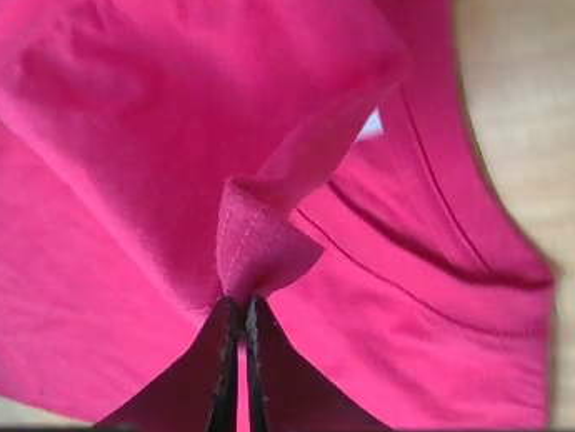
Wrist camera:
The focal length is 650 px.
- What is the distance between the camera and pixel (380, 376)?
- 288 millimeters
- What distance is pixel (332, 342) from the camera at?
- 293 millimeters
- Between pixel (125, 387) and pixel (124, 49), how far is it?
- 252 millimeters
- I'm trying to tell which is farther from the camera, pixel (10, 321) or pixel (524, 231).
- pixel (10, 321)
